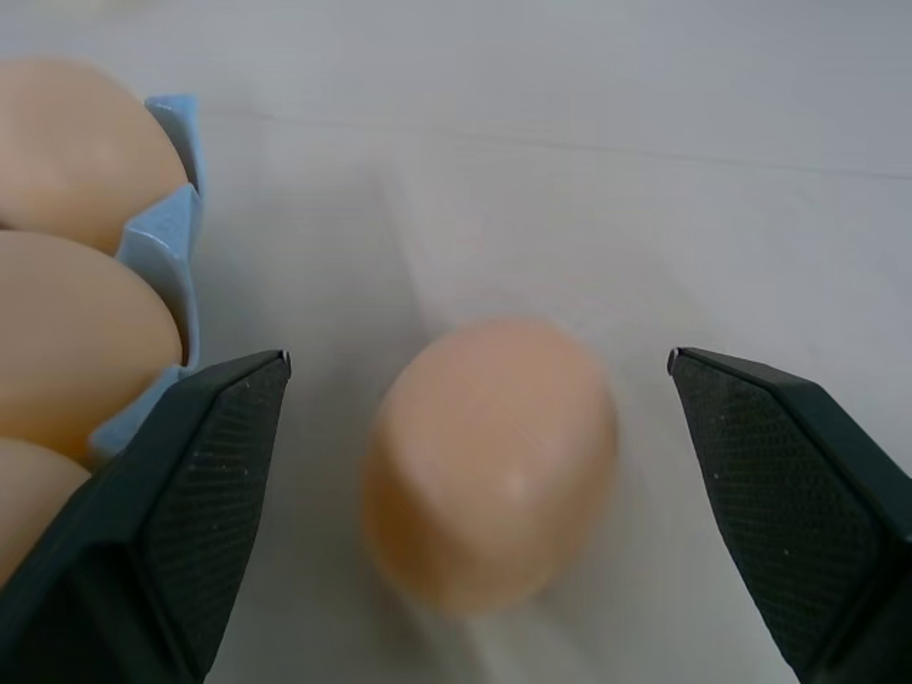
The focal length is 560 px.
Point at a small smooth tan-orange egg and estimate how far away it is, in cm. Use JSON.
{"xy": [492, 452], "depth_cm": 8.0}
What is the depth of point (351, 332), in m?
0.138
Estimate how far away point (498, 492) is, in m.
0.078
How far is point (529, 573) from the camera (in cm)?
8.7
